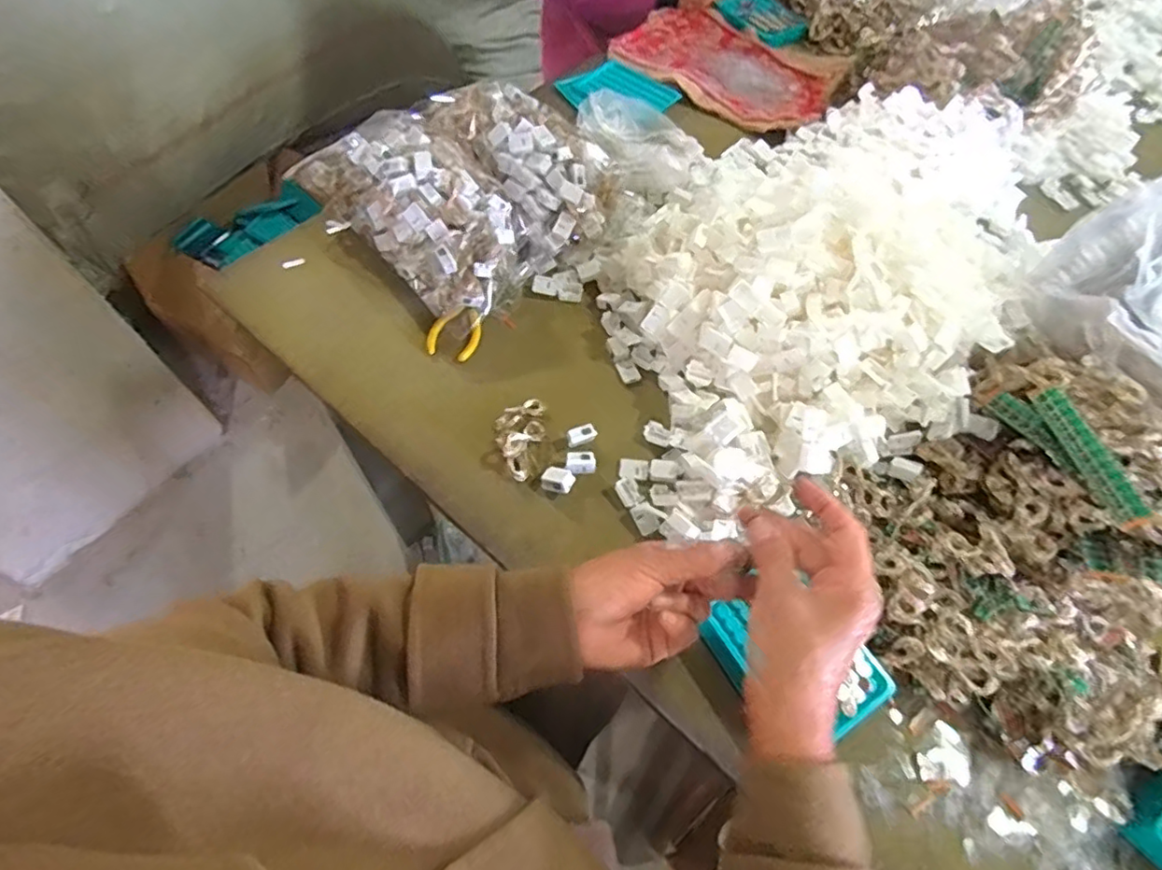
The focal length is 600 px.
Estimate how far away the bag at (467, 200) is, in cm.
67.5
